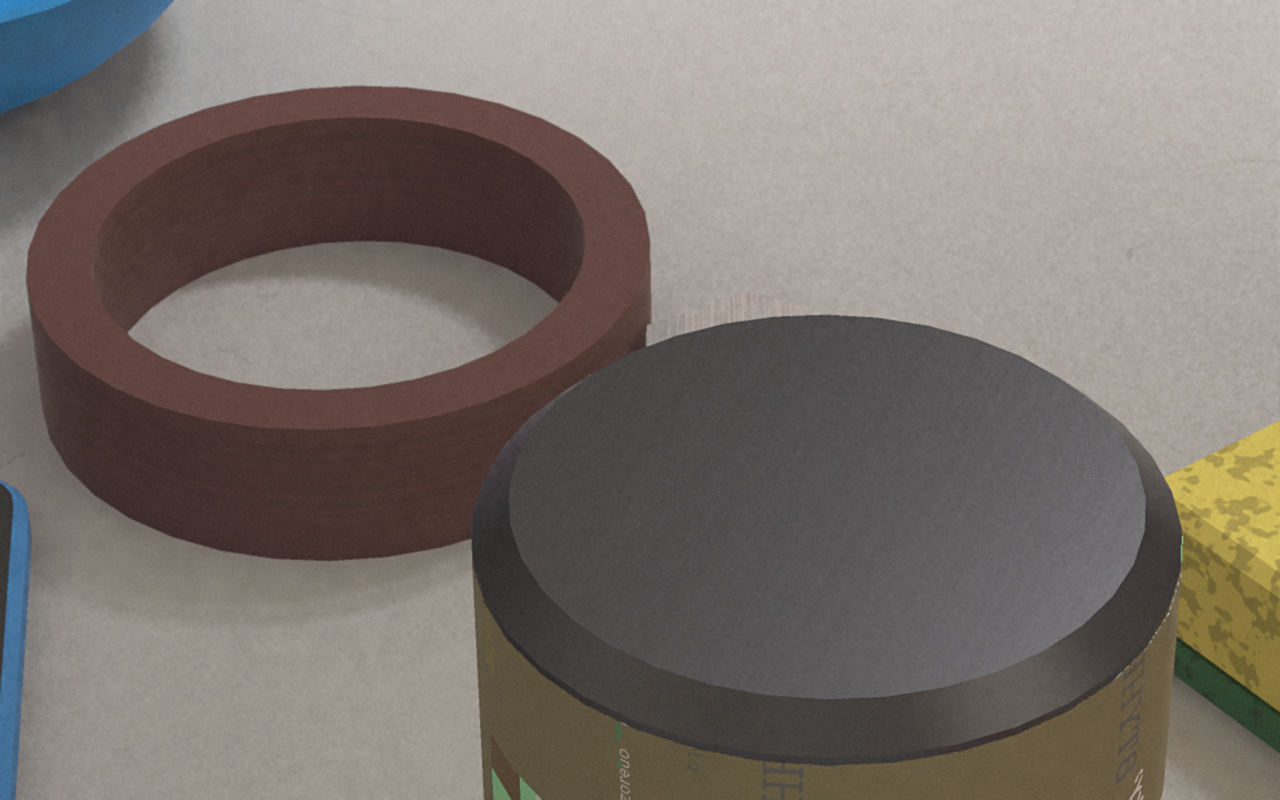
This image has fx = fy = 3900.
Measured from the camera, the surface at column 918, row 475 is 0.407 m away.
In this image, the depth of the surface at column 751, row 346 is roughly 0.426 m.
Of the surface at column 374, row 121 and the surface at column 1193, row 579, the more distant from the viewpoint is the surface at column 374, row 121.
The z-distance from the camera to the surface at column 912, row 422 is 0.414 m.
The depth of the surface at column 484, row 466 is 0.573 m.
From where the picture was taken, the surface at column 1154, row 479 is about 0.409 m away.
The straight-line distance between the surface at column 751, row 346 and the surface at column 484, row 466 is 0.151 m.
